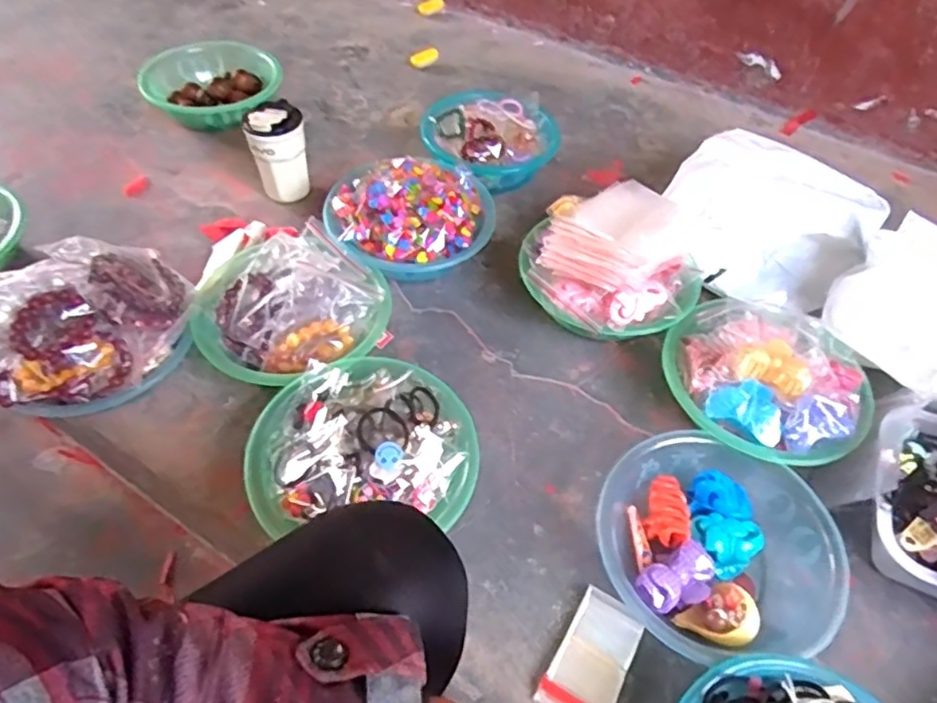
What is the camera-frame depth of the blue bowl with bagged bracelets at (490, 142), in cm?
105.7
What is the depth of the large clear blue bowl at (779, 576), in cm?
66.2
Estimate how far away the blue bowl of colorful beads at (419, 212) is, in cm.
91.0
